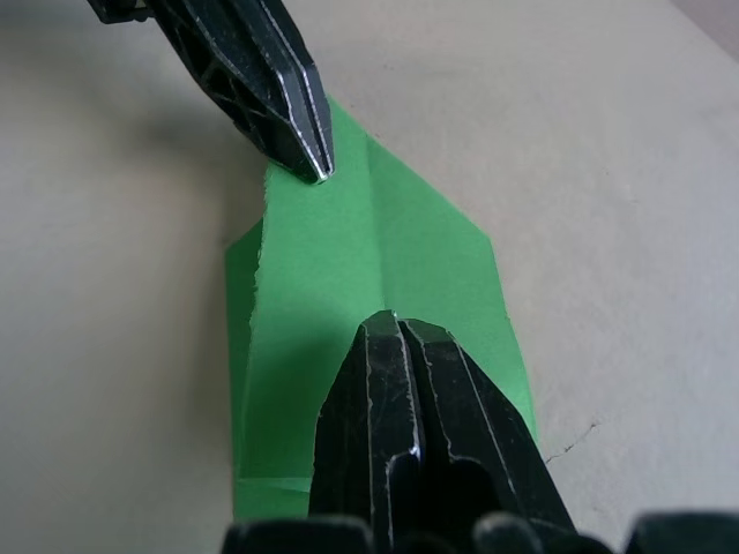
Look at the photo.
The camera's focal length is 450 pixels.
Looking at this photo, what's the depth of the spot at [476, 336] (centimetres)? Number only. 13.2
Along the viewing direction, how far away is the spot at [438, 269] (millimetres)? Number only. 139
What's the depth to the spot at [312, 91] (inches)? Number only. 5.0
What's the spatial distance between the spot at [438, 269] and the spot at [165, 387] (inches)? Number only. 3.3
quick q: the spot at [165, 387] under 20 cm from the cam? Yep.
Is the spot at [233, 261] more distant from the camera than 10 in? Nope.
